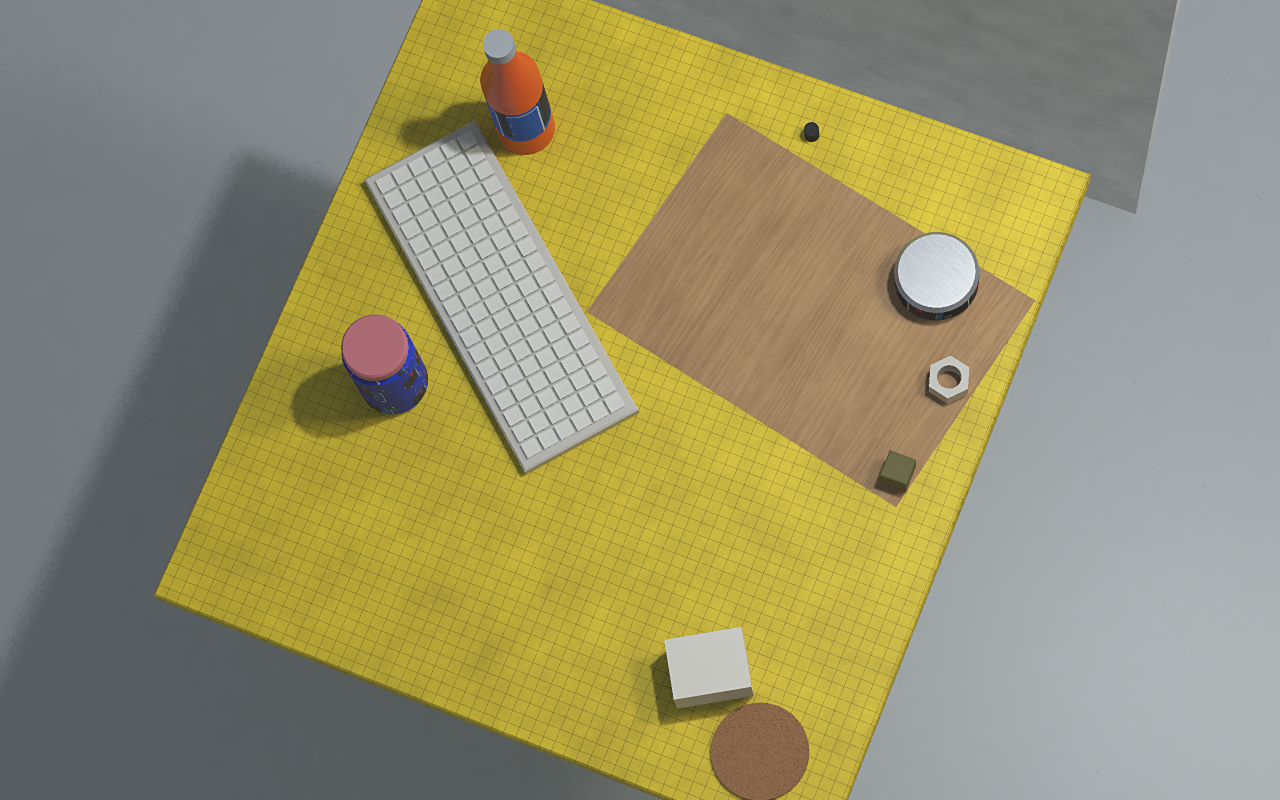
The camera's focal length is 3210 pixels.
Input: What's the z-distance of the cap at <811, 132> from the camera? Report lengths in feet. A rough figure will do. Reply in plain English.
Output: The depth is 11 ft.
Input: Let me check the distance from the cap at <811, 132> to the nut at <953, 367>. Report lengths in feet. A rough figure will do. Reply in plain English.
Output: approx 1 ft
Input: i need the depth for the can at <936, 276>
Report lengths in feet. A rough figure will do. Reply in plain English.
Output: Roughly 11 ft from the viewpoint.
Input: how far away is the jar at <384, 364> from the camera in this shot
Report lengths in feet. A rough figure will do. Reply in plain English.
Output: Maybe 10 ft.
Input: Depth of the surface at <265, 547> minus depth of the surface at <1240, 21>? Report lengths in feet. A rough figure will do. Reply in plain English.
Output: Depth difference is -3 ft.
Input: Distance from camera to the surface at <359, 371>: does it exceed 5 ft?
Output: yes
